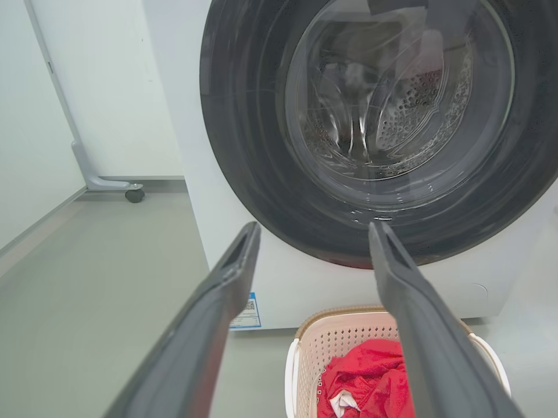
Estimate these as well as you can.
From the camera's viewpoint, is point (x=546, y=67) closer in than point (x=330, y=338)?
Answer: yes
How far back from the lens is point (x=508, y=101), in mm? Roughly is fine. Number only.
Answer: 336
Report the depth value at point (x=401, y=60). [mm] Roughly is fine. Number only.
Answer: 351
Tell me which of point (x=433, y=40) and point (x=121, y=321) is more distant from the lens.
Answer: point (x=121, y=321)
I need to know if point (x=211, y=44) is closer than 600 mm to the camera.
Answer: yes
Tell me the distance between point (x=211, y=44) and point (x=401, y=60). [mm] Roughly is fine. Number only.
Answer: 230
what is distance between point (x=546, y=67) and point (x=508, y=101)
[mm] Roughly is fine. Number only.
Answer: 52
